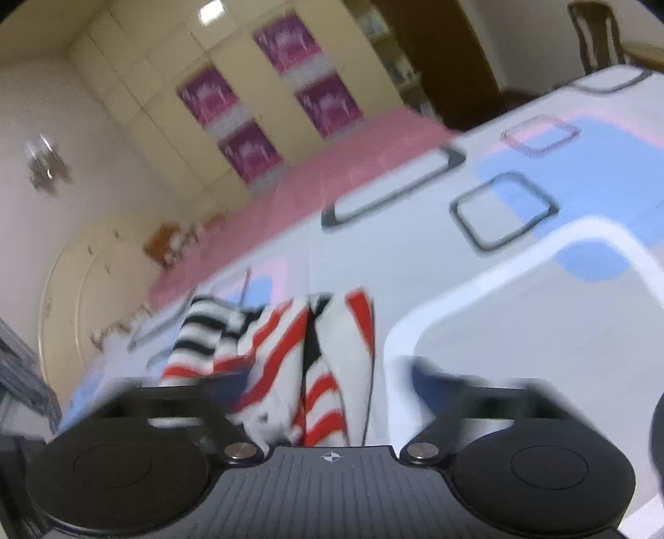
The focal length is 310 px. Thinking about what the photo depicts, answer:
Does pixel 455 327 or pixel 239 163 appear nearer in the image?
pixel 455 327

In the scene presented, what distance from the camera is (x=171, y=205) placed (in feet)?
7.782

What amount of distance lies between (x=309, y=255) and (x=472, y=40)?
3301mm

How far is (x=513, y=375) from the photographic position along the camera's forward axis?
18.5 centimetres

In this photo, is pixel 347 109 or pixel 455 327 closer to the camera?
pixel 455 327

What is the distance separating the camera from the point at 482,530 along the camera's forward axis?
0.111 ft

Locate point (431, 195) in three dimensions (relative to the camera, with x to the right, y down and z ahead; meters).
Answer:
(0.135, -0.125, 0.400)

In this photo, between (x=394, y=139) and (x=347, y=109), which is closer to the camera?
(x=394, y=139)

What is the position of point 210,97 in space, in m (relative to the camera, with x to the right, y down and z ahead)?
(-1.002, -1.537, 2.039)

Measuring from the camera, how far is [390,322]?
28.8 cm

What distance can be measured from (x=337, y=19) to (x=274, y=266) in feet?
7.868

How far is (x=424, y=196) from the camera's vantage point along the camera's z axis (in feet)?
1.337

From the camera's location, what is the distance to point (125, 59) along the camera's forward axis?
64.15 inches

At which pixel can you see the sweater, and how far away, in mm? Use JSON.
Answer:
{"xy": [291, 357], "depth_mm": 294}

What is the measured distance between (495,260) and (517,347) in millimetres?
99

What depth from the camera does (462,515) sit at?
0.124 ft

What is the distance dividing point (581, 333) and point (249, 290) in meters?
0.453

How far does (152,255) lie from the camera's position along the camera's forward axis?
74.81 inches
